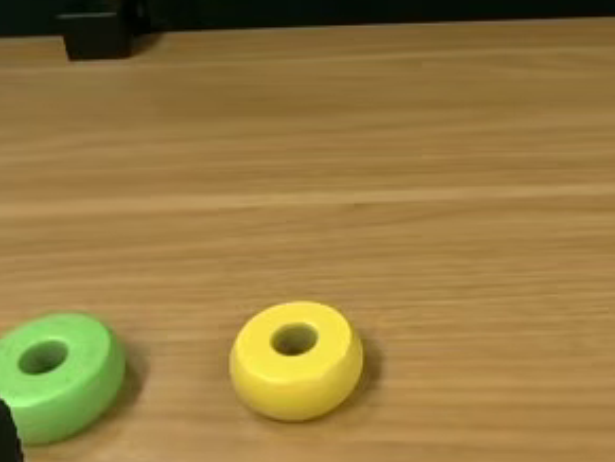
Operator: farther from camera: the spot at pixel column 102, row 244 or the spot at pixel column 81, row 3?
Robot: The spot at pixel column 81, row 3
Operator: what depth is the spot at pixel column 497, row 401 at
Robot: 0.307 metres
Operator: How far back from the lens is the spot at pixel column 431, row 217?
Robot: 0.406 metres
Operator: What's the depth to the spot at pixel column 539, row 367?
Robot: 0.318 metres
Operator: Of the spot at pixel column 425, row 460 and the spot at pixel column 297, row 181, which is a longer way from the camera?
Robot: The spot at pixel column 297, row 181
